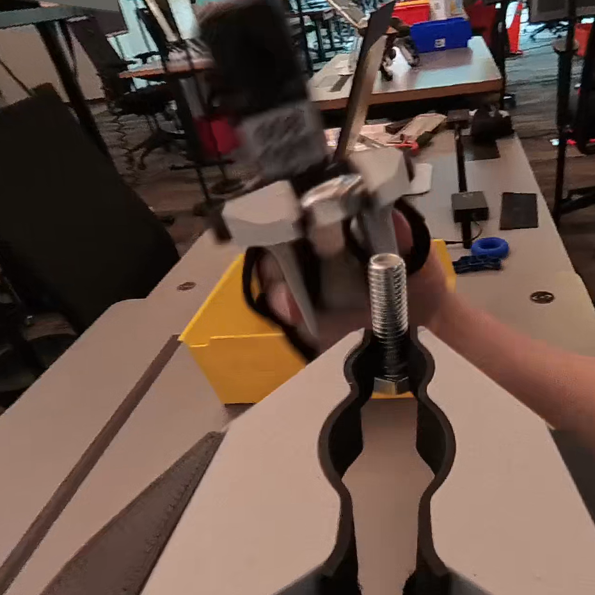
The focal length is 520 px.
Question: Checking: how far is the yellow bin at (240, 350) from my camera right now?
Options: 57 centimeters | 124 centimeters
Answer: 57 centimeters

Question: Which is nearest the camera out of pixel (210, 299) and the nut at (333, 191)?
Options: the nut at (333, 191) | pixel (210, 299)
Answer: the nut at (333, 191)

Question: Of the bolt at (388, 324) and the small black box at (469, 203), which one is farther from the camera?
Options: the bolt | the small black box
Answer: the small black box

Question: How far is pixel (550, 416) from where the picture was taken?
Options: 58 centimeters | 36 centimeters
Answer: 36 centimeters

